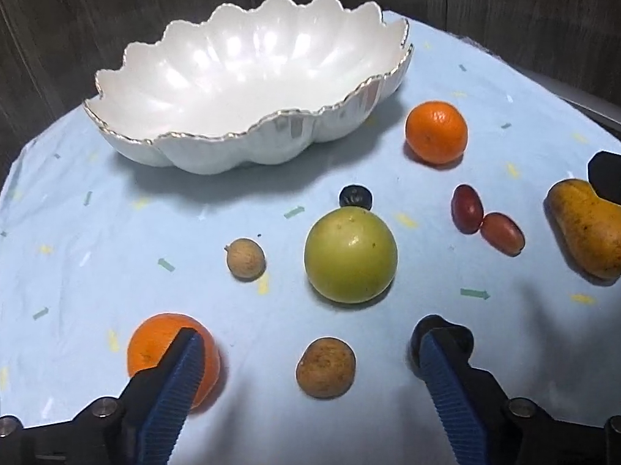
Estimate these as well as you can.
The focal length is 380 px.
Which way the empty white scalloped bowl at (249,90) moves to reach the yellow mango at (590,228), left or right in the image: right.
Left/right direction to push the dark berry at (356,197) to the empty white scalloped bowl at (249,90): left.
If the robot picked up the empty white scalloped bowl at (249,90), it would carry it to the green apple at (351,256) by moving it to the right in the frame.
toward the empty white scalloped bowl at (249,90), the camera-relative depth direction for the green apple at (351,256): farther
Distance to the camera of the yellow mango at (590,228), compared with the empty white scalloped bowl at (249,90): closer.
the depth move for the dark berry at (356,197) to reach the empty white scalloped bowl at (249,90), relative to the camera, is farther
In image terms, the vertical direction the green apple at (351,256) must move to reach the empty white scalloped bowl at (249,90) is up.
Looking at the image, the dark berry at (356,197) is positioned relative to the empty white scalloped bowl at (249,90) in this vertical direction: down.
